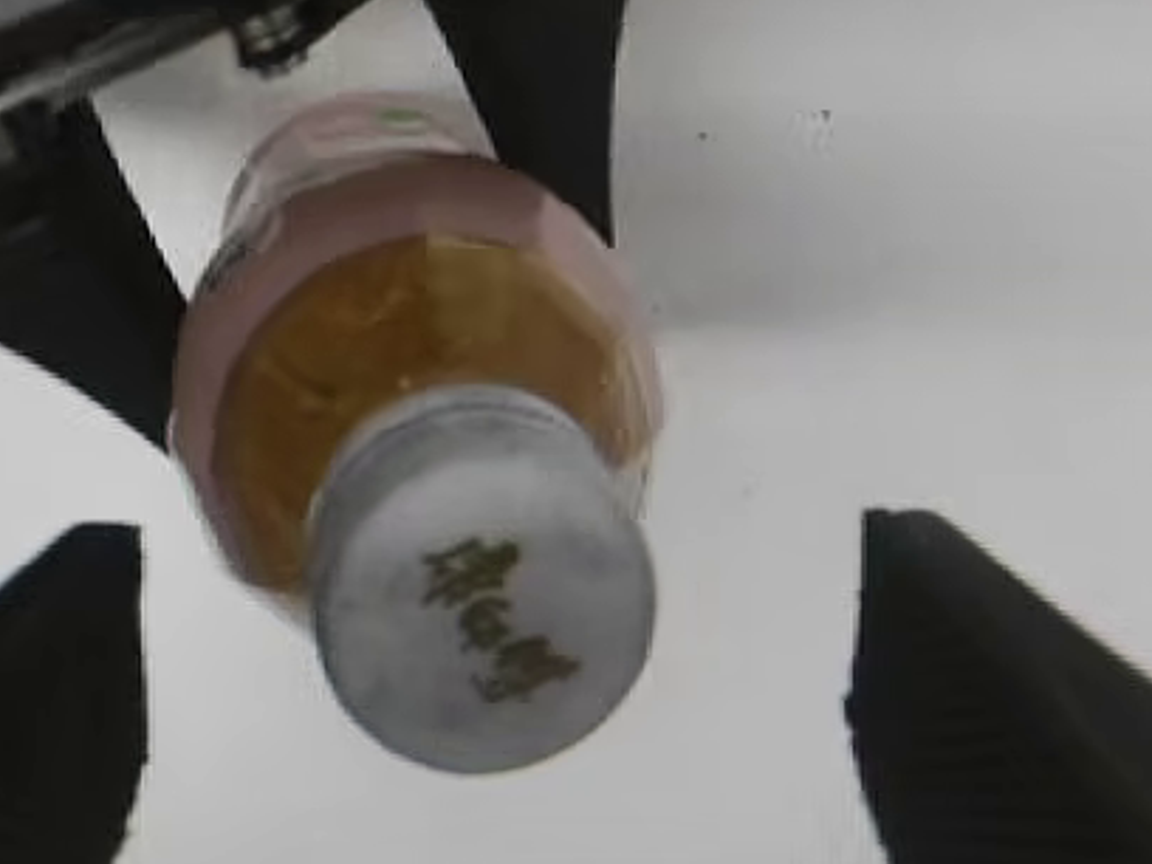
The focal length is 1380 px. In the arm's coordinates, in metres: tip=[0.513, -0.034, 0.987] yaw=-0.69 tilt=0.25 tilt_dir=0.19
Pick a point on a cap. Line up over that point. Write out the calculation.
Cap: pixel (484, 580)
Where the gripper would land: (510, 623)
Error right in the picture ≈ -0.003 m
Error up in the picture ≈ 0.007 m
Picture right, in the arm's axes = (cos(yaw), sin(yaw)) = (cos(-0.69), sin(-0.69)) = (0.771, -0.637)
Picture up, in the arm's axes = (-sin(yaw), cos(yaw)) = (0.637, 0.771)
Move = error right × picture right + error up × picture up = -0.003 × (0.771, -0.637) + 0.007 × (0.637, 0.771) = (0.002, 0.007) m
New position = tip + move = (0.513, -0.034) + (0.002, 0.007) = (0.515, -0.027) m
Length of the move = √(0.002² + 0.007²) = 0.007 m
Lined up before moving (within 0.02 m)? 0.007 < 0.02, so yes
